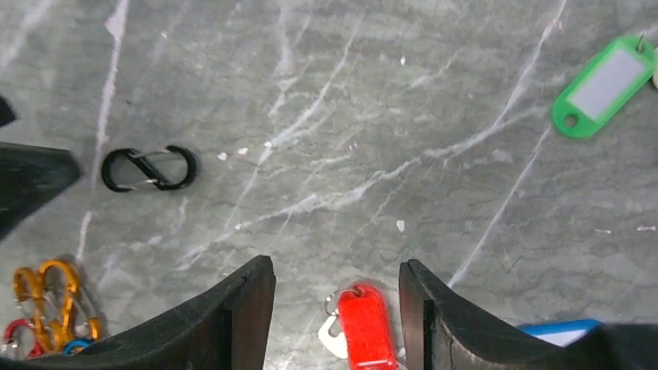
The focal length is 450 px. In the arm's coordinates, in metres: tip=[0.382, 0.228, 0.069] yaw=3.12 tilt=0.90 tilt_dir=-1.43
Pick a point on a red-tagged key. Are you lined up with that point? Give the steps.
Red-tagged key: pixel (362, 309)
Spot straight below the gripper: (370, 249)
Error right in the picture ≈ -0.002 m
Error up in the picture ≈ -0.027 m
Picture right, in the arm's axes = (cos(yaw), sin(yaw)) = (cos(3.12), sin(3.12)) = (-1.000, 0.022)
Picture up, in the arm's axes = (-sin(yaw), cos(yaw)) = (-0.022, -1.000)
Move = error right × picture right + error up × picture up = -0.002 × (-1.000, 0.022) + (-0.027) × (-0.022, -1.000) = (0.003, 0.027) m
Target = tip + move = (0.382, 0.228) + (0.003, 0.027) = (0.385, 0.255) m
Distance to move = √(0.003² + 0.027²) = 0.027 m
Lined up (within 0.02 m)? 0.027 ≥ 0.02, so no
